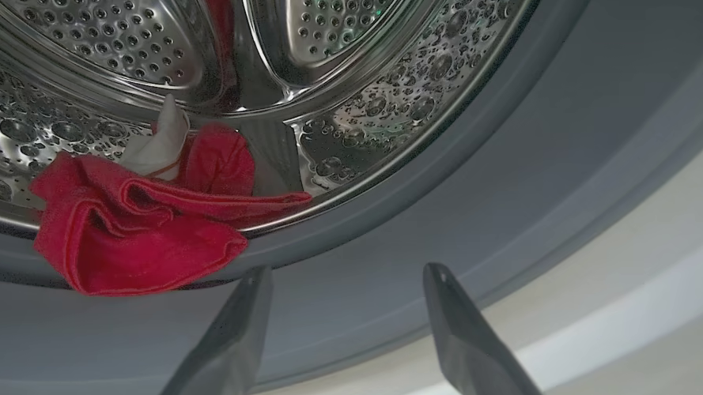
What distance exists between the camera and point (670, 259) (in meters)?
0.132

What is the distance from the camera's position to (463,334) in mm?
79

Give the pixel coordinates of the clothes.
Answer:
[140,235]

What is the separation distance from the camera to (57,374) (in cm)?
13.0

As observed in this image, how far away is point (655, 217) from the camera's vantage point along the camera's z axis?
12.7cm

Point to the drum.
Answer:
[73, 49]

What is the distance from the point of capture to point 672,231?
0.423ft

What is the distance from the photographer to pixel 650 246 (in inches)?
5.20

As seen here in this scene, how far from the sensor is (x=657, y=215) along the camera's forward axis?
127mm

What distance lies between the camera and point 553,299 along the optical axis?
144 mm

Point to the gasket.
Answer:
(546, 168)
